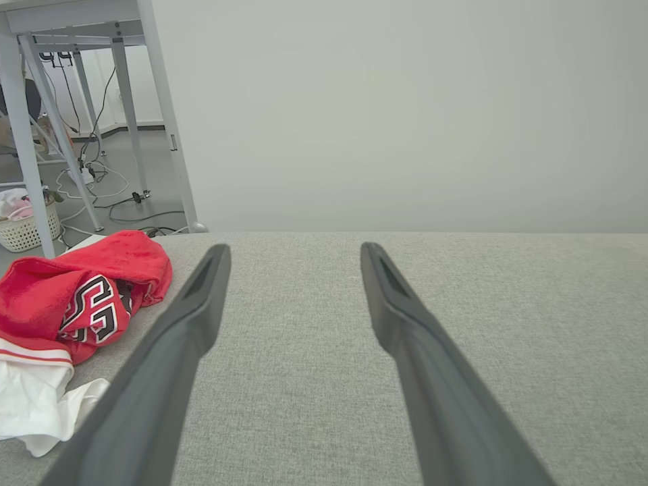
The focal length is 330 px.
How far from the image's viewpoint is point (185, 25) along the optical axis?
21.22 inches

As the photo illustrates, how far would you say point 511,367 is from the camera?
279 millimetres

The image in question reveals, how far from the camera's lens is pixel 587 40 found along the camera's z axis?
530 mm

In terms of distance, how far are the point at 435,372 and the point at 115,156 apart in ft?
8.600

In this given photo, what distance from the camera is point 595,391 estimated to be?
262mm

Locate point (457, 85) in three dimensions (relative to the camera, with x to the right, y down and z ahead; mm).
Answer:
(225, -267, 576)

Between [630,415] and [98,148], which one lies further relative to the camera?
[98,148]

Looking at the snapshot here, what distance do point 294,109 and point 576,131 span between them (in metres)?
0.492

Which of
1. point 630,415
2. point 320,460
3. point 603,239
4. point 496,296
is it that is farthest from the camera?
point 603,239

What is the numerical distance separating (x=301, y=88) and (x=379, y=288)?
1.913 feet

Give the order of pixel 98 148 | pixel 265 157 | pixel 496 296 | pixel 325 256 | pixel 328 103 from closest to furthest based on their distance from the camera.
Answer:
pixel 496 296, pixel 325 256, pixel 328 103, pixel 265 157, pixel 98 148

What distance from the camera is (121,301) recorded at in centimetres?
27.7

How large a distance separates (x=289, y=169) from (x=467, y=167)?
339 millimetres

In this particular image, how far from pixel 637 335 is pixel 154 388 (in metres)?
0.397

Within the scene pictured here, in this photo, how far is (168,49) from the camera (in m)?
0.561

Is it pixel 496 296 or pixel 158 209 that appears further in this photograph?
pixel 158 209

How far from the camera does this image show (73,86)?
6.756 ft

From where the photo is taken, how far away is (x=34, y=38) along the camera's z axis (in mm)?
940

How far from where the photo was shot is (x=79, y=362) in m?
0.270

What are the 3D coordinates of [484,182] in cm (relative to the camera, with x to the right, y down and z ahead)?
(30.4, -11.6, 66.3)

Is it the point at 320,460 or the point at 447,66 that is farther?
the point at 447,66

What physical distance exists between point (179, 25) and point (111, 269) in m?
0.487

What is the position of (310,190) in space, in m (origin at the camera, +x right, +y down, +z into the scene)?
(-0.029, -0.111, 0.697)
